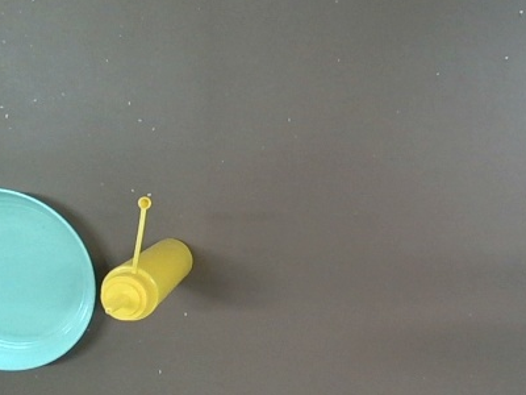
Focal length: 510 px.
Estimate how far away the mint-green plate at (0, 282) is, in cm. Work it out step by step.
Physical size ≈ 19.7 cm
Edges: (0, 190), (0, 369)
Apparent size = 369 − 190 = 179 px
Distance = focal length × physical size ÷ apparent size = 510 × 19.7 ÷ 179 = 56.1 cm
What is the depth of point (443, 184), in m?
0.545
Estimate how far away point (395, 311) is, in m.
0.573
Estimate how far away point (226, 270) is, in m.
0.561
